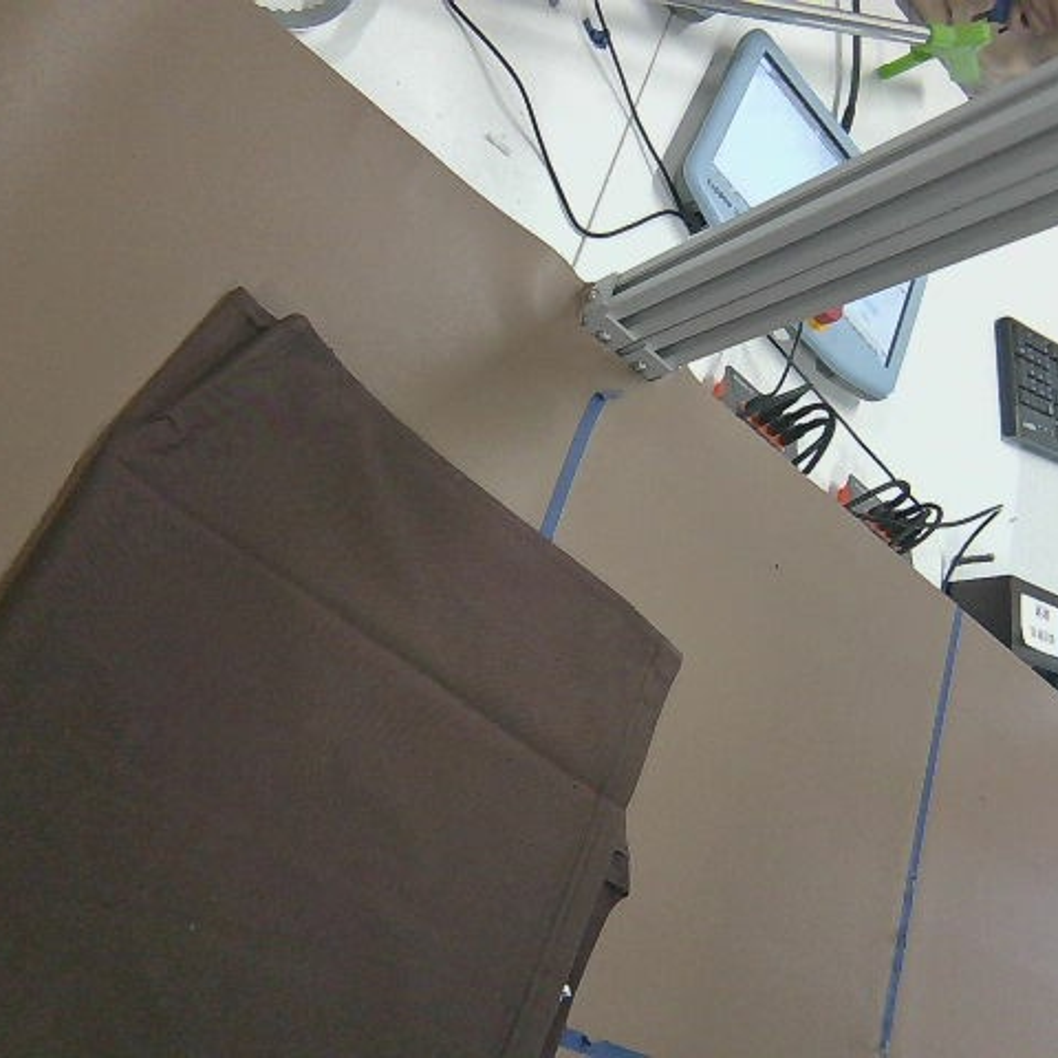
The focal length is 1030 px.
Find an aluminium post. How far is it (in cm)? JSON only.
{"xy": [935, 177], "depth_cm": 45.2}
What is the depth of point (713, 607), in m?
0.66
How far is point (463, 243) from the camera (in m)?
0.58
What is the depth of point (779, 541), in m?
0.71
